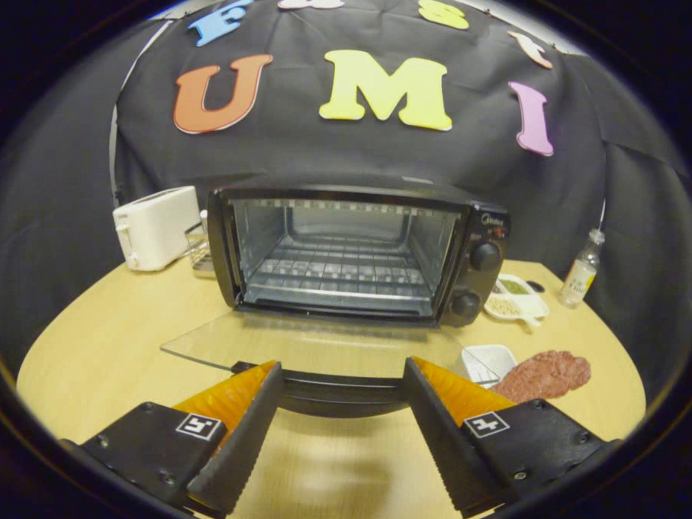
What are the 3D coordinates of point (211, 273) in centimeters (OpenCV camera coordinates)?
(-24.6, 2.8, 40.3)

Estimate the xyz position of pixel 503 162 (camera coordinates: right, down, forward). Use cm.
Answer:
(46.3, -33.6, 56.0)

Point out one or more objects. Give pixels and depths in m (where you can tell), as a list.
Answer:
- small white square dish [488, 362]: 0.225 m
- black toaster oven [482, 234]: 0.238 m
- clear bottle [580, 274]
- white pop-up toaster [156, 227]: 0.385 m

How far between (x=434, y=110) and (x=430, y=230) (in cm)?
47.2

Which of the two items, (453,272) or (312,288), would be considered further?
(312,288)

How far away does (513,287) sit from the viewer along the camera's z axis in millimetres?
422

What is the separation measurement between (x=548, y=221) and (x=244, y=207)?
2.996 feet

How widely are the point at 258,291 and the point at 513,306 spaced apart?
0.429m

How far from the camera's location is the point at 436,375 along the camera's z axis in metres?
0.114

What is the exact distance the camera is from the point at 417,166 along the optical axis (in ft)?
1.907

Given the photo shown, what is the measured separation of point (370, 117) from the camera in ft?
1.738

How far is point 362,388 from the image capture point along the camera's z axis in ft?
0.438

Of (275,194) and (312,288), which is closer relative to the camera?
(275,194)

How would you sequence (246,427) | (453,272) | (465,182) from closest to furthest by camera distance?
(246,427)
(453,272)
(465,182)

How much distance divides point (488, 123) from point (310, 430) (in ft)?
2.803

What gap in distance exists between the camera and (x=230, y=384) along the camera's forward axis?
102 mm

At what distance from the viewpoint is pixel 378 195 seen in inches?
9.28

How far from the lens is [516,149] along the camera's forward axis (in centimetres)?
53.5
